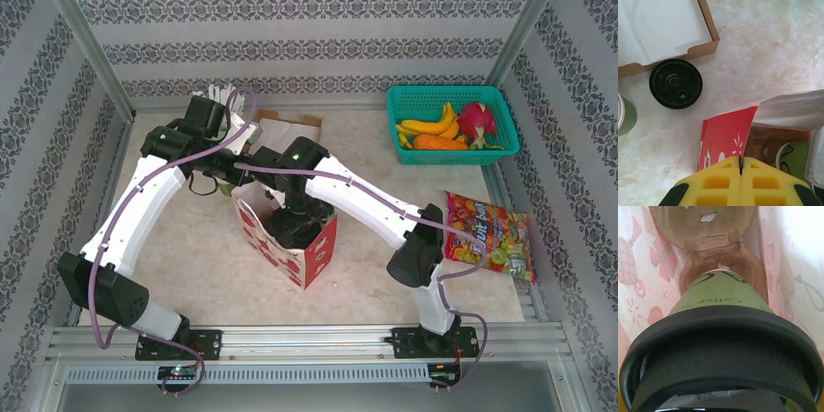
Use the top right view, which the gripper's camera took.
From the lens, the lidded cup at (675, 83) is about 31 centimeters away.
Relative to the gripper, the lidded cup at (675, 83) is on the left.
